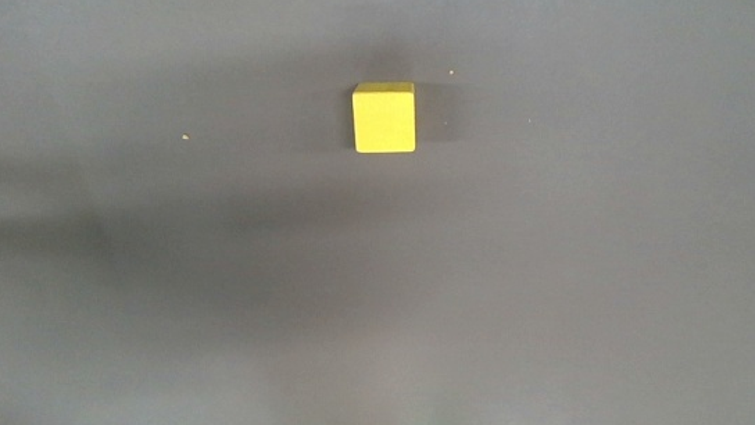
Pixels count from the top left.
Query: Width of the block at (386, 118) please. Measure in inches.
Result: 2.0 in
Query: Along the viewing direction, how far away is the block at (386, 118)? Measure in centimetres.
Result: 43.6 cm
